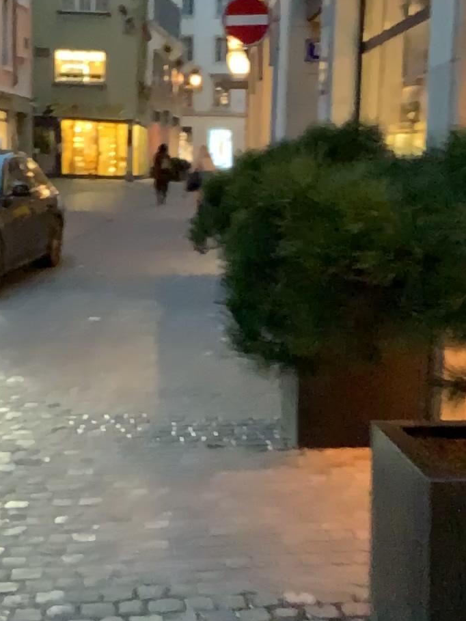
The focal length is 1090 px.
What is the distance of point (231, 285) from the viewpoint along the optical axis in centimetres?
275

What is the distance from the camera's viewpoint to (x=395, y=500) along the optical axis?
268 cm

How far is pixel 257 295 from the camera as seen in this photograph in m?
2.67

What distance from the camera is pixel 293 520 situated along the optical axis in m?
3.94

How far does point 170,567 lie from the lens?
349 centimetres

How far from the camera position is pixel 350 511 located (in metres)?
4.06

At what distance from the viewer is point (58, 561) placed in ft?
11.5

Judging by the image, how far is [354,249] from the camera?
2294mm

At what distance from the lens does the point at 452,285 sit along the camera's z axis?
225cm
